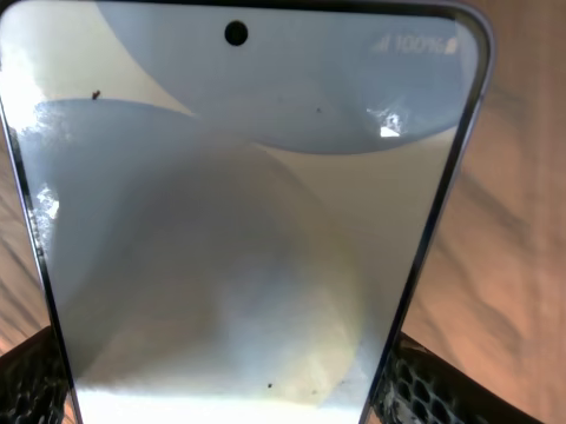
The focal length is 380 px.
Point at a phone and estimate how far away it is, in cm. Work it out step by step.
Position in the image: (237, 131)
Edges: (25, 212), (440, 212)
Span in pixels = 440 - 25 = 415 px
Real span ≈ 7.7 cm
Distance = focal length * real span / span in pixels = 380 * 7.7 / 415 = 7.1 cm
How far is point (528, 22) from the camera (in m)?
0.07
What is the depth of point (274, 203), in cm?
7.0
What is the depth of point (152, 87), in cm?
6.2
